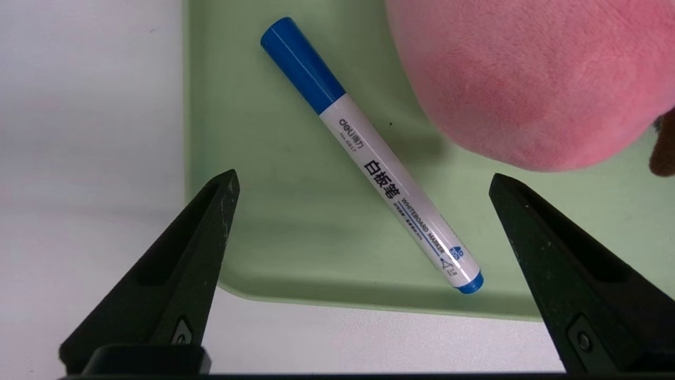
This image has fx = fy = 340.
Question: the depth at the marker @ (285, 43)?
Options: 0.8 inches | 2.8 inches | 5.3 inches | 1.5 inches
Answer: 5.3 inches

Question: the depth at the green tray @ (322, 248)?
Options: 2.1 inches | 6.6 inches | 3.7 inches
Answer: 6.6 inches

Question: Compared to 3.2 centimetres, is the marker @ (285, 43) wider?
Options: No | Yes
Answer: No

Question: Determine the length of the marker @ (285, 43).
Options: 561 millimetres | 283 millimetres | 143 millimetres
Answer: 143 millimetres

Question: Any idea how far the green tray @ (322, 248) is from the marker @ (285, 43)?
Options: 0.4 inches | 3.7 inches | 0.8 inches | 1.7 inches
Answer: 3.7 inches

